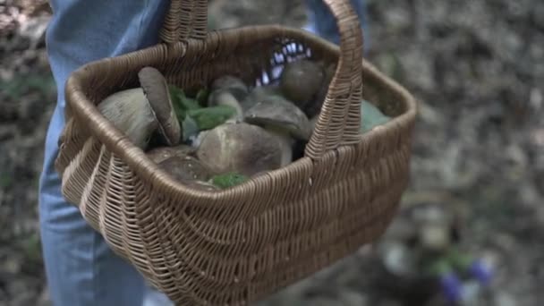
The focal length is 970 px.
Camera-to-mushroom located at column 239, row 149 range?
A. 194.2 cm
B. 57.5 cm
C. 31.3 cm
D. 105.7 cm
D

What's the distance to the basket rim from the camera position?
A. 200.3 cm
B. 900.0 cm
C. 94.5 cm
D. 424.6 cm
C

Tell me the distance from the viewpoint to the point at column 194, row 89.
A. 34.6 cm
B. 121.0 cm
C. 226.3 cm
D. 64.7 cm
B

